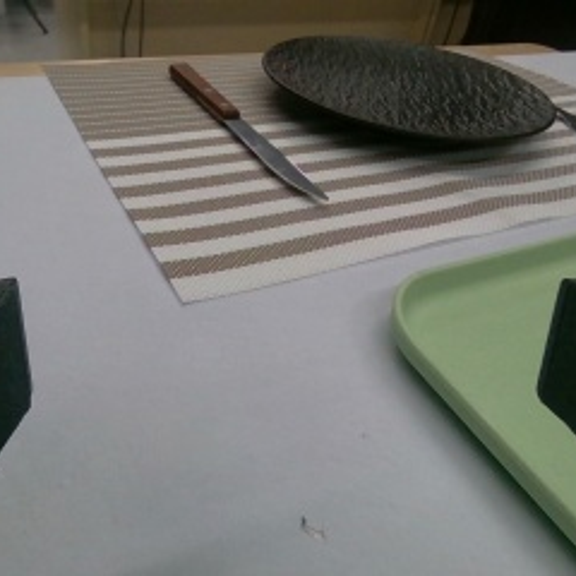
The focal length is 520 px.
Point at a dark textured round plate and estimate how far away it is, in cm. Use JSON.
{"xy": [421, 90], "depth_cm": 41.0}
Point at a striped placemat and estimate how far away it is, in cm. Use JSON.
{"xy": [241, 236], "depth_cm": 24.4}
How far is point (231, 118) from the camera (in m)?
0.339
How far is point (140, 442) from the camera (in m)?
0.156
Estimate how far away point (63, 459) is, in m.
0.149
